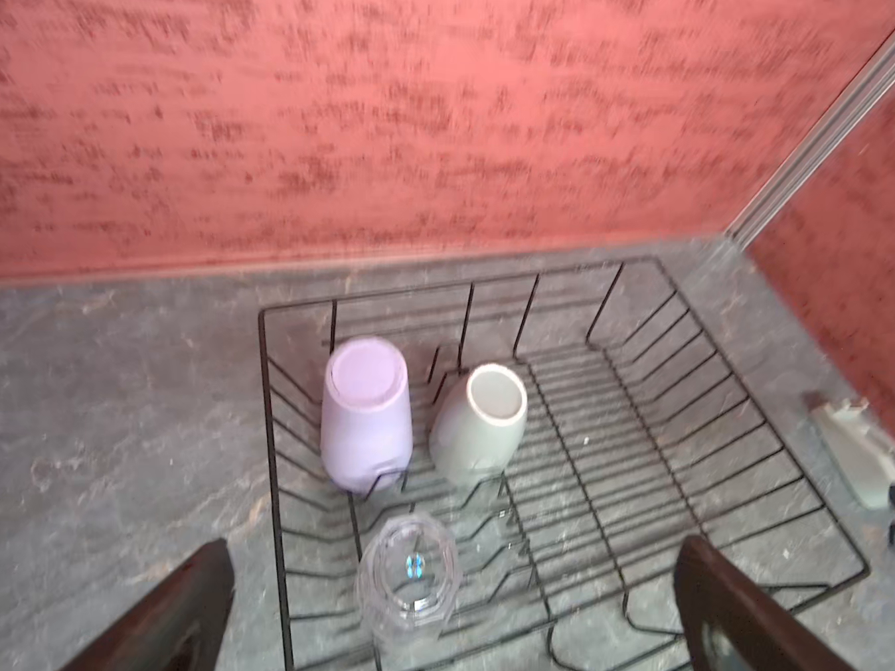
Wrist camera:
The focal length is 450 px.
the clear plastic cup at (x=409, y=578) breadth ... 7.0cm
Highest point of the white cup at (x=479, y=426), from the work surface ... 13.2cm
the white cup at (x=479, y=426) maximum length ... 11.7cm
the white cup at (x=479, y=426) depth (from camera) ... 36.2cm
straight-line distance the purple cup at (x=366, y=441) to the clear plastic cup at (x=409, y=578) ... 9.4cm
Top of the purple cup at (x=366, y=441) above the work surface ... 15.7cm
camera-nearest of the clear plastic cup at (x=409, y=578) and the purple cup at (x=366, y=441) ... the clear plastic cup
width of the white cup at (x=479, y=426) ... 7.1cm
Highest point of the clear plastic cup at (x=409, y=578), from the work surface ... 11.4cm
